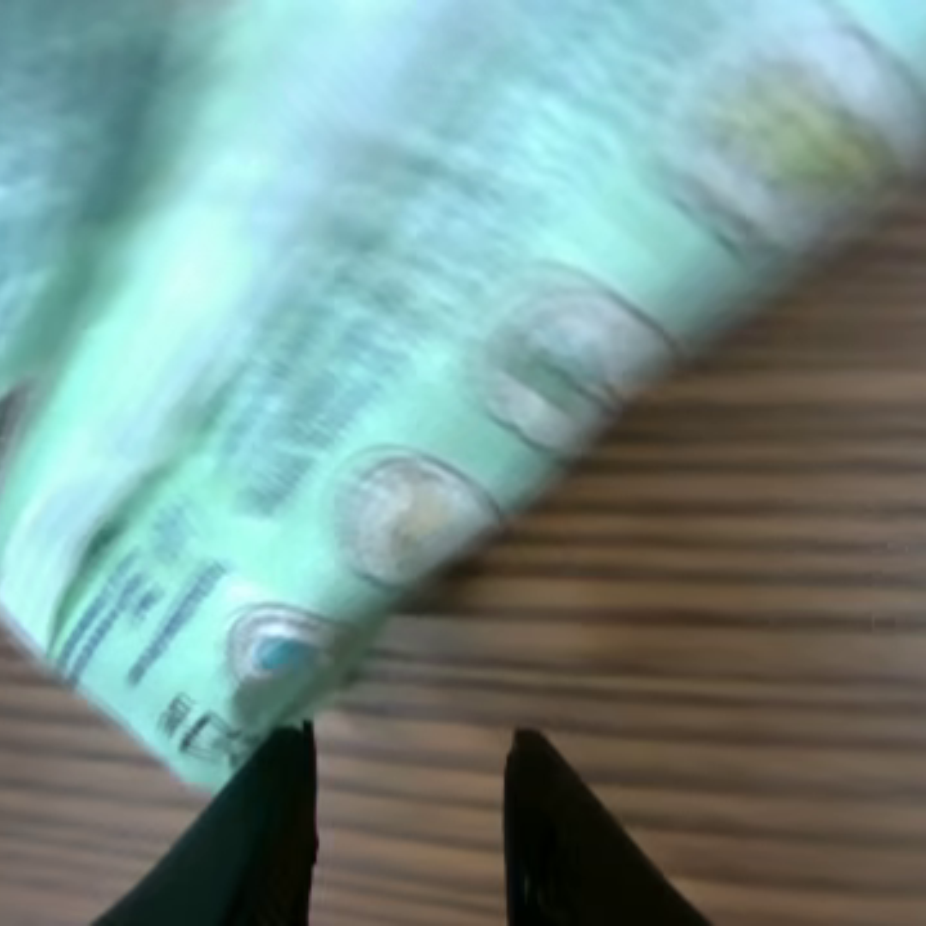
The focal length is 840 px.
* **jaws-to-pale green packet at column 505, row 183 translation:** 0.9 cm right, 6.2 cm up, 1.0 cm forward
